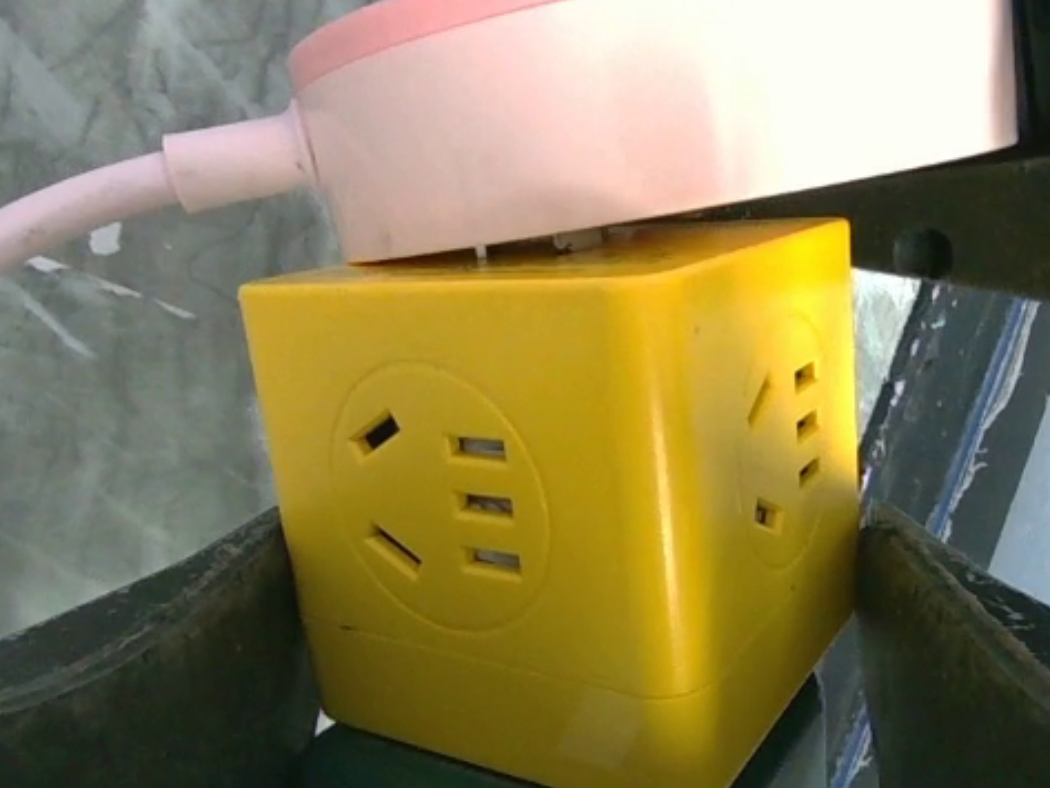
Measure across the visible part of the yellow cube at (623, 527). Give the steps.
True span ≈ 7.4 cm
Opposite edges: (296, 574), (855, 494)
Span in the image = √((855 - 296)² + (574 - 494)²) = 565 px
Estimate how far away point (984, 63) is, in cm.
11.2
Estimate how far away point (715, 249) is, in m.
0.10
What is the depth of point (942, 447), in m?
0.39
